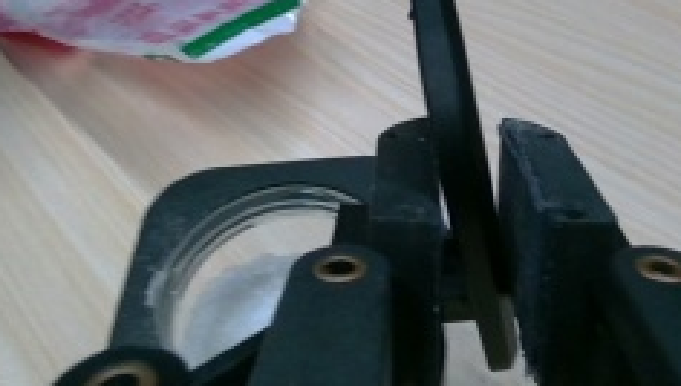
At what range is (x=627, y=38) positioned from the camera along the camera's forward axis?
0.320 metres

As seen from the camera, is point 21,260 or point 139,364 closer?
point 139,364

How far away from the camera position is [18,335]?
0.808 feet

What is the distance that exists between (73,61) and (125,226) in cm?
12.9

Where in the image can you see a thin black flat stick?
(437, 30)

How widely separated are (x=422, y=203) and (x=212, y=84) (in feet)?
0.872

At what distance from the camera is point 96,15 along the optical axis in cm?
33.9

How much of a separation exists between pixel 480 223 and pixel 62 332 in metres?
0.201

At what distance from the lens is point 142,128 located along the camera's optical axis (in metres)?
0.312

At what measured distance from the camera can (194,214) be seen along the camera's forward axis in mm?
167

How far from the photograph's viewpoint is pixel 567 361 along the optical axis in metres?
0.080

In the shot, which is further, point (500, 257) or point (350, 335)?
point (500, 257)

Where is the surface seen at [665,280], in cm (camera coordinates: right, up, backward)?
(3.6, -1.0, -6.6)

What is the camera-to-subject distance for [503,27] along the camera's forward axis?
33.6 centimetres

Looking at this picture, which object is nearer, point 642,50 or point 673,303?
point 673,303

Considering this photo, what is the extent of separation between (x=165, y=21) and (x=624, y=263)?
11.04 inches

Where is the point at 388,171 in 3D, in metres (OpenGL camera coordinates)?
(0.007, 0.003, -0.089)

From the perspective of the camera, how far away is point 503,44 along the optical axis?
1.070 ft
